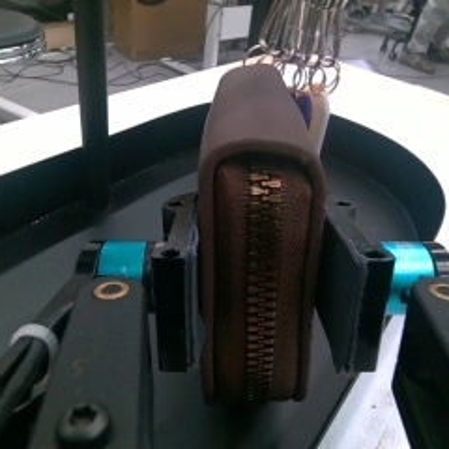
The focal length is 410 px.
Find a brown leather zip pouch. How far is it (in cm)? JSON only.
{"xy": [260, 169], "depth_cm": 8.2}
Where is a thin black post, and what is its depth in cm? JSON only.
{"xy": [96, 19], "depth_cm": 15.4}
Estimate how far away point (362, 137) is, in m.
0.25
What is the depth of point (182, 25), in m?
2.32
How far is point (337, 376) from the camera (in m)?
0.15
